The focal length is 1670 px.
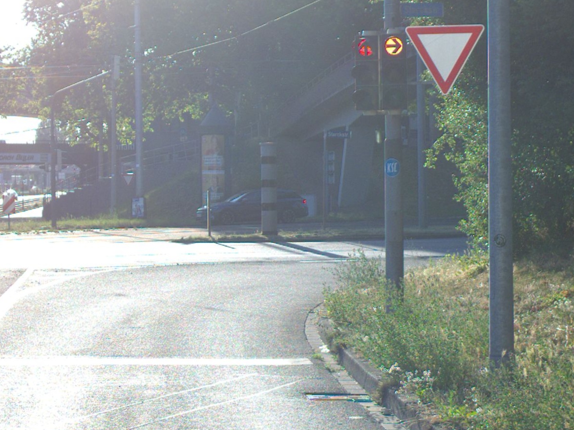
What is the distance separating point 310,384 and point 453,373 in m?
1.84

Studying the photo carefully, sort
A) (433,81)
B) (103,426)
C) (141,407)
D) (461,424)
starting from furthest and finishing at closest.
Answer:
(433,81) → (141,407) → (103,426) → (461,424)

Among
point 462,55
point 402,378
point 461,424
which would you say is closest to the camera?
point 461,424

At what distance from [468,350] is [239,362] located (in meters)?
3.69

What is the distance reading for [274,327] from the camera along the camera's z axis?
18.8 m

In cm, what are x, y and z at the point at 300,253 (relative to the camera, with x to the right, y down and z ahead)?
(28, 82, 3630)

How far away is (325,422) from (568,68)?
9224 millimetres

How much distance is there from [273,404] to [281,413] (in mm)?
443

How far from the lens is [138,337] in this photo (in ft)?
56.7

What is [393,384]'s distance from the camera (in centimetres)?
1232

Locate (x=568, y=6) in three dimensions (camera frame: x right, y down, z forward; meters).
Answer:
(3.13, -2.31, 18.68)

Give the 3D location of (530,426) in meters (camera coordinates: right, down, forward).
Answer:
(1.40, 1.21, 9.59)

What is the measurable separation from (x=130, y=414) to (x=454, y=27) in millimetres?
7730

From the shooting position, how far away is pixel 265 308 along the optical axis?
21.3 meters

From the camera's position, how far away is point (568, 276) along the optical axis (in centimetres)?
1880

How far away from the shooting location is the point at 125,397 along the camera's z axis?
1242 centimetres

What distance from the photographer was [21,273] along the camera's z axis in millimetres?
28770

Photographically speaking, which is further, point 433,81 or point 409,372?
point 433,81

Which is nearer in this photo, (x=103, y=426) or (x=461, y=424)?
(x=461, y=424)

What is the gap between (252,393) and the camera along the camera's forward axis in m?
12.8

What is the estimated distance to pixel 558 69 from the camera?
20096mm

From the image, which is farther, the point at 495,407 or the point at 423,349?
the point at 423,349

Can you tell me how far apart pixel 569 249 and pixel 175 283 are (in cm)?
756
